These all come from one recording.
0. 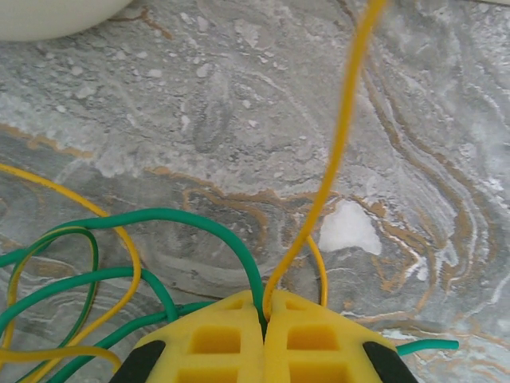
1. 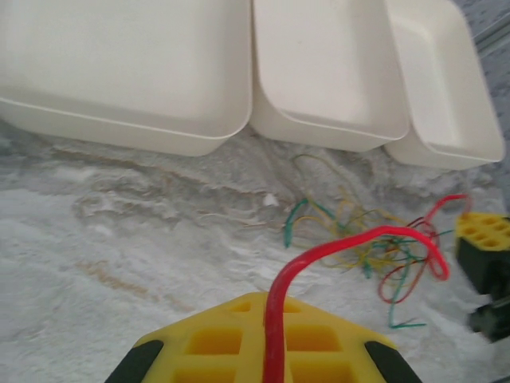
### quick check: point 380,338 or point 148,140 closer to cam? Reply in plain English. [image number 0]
The nearer to the camera, of point 380,338 and point 148,140, is point 380,338.

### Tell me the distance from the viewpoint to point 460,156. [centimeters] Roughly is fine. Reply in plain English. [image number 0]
The photo places point 460,156 at a depth of 11 cm.

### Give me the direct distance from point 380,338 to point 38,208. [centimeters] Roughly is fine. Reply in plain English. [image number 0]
The distance of point 380,338 from point 38,208 is about 10 cm.

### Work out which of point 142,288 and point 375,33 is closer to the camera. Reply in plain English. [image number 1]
Checking point 142,288 against point 375,33, the one with less depth is point 142,288.

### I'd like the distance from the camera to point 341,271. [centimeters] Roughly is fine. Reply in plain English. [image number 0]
Measured from the camera, point 341,271 is 10 cm away.

